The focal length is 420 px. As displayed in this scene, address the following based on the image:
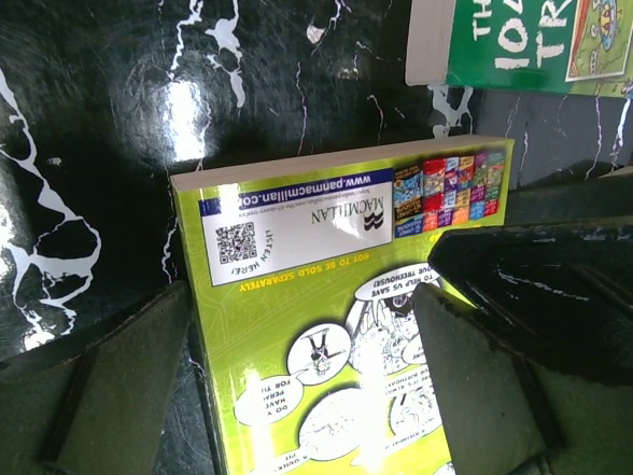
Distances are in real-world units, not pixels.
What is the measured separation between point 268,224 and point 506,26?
11.0 cm

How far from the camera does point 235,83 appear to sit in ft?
0.45

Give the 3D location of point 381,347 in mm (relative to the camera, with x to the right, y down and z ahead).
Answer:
(26, 44, 169)

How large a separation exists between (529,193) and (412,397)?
10.4cm

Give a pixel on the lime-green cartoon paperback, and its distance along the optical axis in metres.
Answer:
[329,299], 0.151 metres

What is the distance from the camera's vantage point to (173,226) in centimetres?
14.2

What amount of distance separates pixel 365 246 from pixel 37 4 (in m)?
0.12

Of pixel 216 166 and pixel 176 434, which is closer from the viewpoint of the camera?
pixel 216 166

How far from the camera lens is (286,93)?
145 mm

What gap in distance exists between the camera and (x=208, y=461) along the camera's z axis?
7.12 inches

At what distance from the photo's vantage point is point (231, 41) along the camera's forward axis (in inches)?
5.18

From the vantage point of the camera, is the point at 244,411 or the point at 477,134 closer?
the point at 244,411

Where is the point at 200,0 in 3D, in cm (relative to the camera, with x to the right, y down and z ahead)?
(-3.5, -7.1, 12.4)

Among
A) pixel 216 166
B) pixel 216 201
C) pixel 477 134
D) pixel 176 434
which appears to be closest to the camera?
pixel 216 201

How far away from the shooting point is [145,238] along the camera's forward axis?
5.47 inches

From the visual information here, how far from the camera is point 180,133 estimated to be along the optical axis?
133mm

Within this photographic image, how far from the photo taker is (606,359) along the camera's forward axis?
0.326 ft

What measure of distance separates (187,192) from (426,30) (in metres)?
0.10
